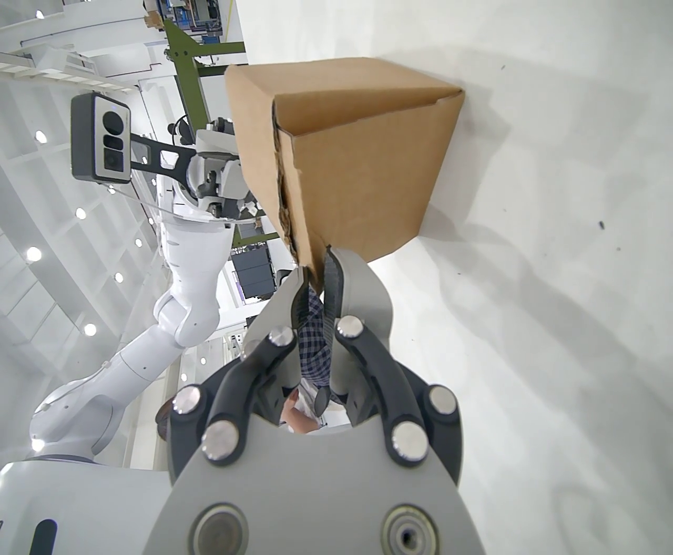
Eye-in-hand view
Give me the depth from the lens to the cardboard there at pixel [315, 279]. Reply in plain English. Around 12.5 cm.
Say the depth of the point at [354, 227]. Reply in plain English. Close to 11.5 cm.
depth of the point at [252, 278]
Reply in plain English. Depth: 451.5 cm.
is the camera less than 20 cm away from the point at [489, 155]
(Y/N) Y.
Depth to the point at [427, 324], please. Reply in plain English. 16.7 cm, roughly.
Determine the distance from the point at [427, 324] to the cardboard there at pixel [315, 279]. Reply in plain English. About 9.2 cm.
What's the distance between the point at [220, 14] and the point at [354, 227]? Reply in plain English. Straight line: 540.6 cm.
